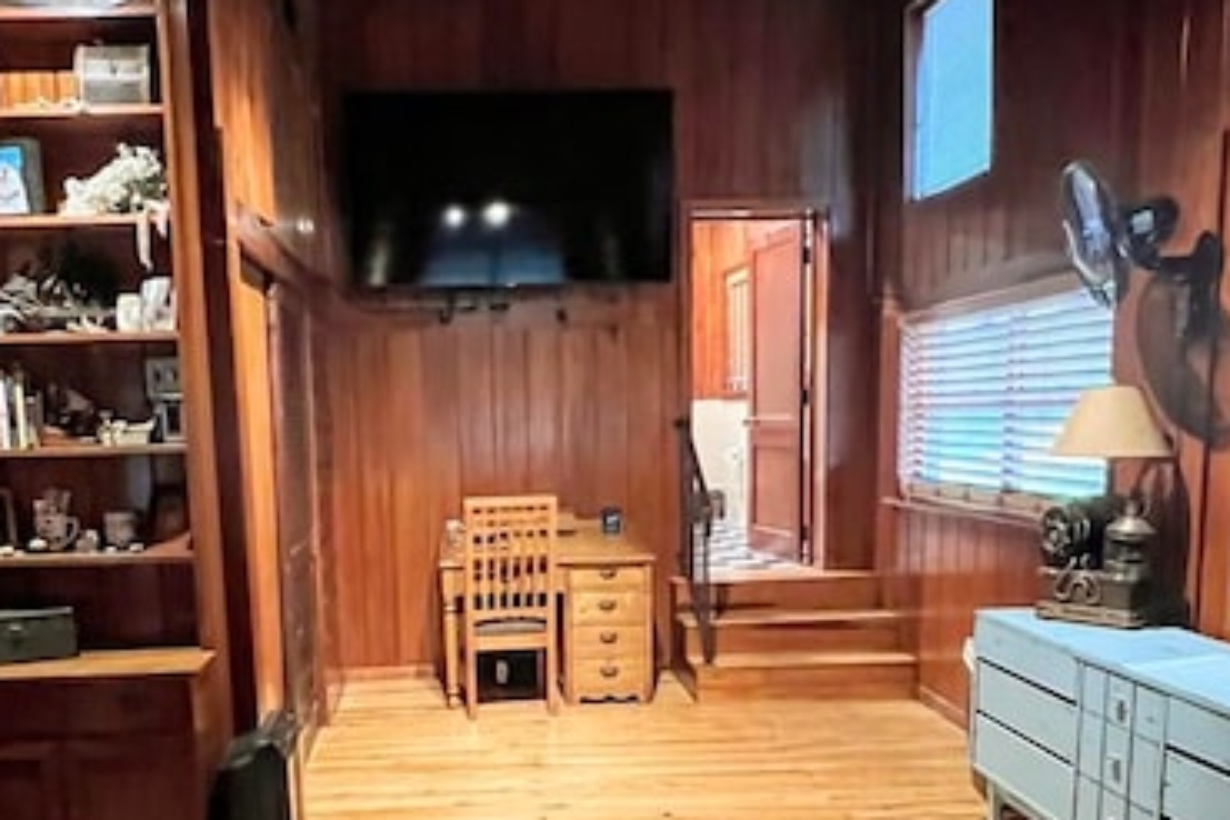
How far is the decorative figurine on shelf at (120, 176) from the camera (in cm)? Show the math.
Edges: (63, 185), (167, 185)
Actual size: about 27.8 cm
Size in pixels = 167 - 63 = 104 px
Focal length: about 1220 px
Distance from the camera = focal length * actual size / size in pixels = 1220 * 27.8 / 104 = 326.1 cm
